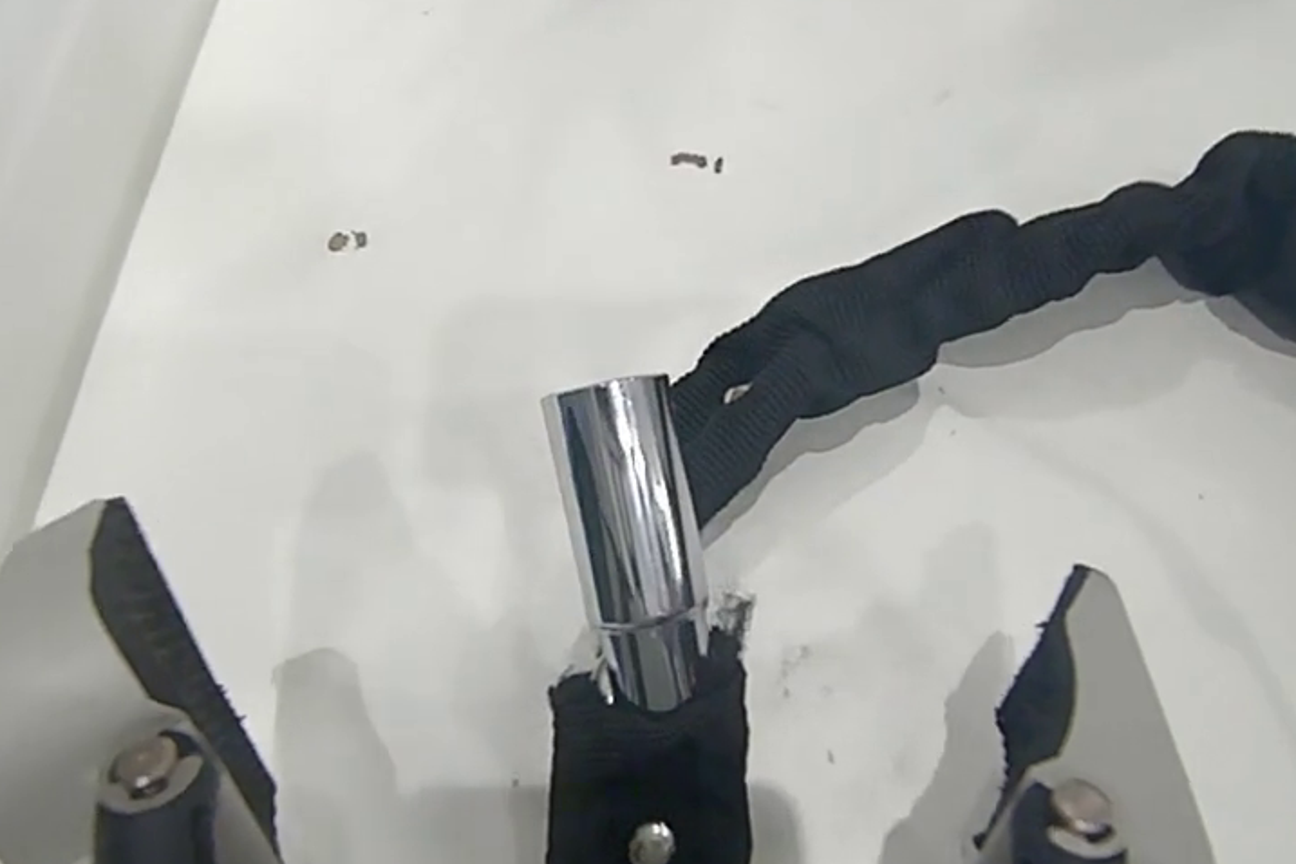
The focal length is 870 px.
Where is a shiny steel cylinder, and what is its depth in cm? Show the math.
Pixel: (633, 525)
Edge pixels: (603, 381), (670, 705)
Size in the image = √((670 - 603)² + (705 - 381)²) = 331 px
Actual size ≈ 4.5 cm
Distance = focal length · actual size / size in the image = 870 · 4.5 / 331 = 11.8 cm
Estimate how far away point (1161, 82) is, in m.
0.185
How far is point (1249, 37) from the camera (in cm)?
18.7
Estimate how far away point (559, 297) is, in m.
0.182
